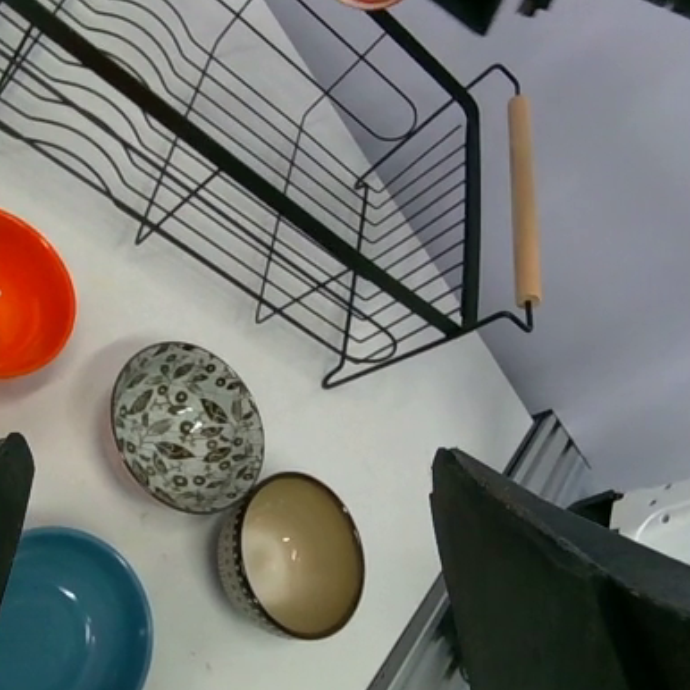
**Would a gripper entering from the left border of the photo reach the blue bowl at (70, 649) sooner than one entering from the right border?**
Yes.

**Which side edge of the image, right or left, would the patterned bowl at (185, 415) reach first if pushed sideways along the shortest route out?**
Left.

